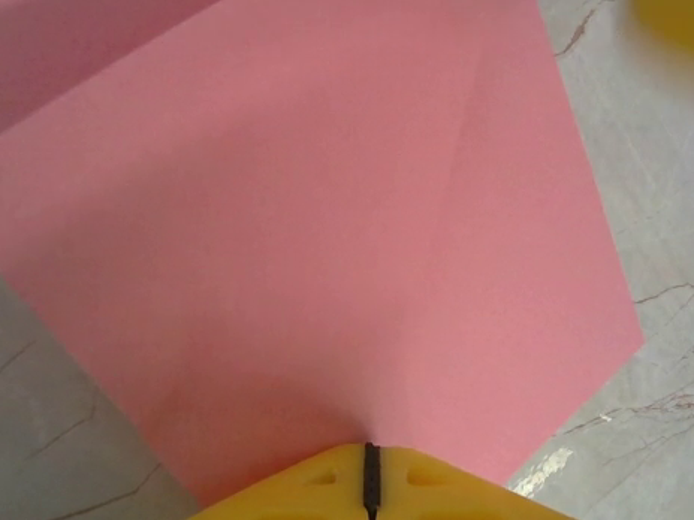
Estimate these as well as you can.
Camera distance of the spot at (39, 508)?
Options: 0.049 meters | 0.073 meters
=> 0.073 meters
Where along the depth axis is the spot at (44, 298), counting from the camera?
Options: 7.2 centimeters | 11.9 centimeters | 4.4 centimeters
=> 7.2 centimeters
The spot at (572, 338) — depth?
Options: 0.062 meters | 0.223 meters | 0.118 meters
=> 0.118 meters
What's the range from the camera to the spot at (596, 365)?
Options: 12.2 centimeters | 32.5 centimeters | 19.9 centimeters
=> 12.2 centimeters
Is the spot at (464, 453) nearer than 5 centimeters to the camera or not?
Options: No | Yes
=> No
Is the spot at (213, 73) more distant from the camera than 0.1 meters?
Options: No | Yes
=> No
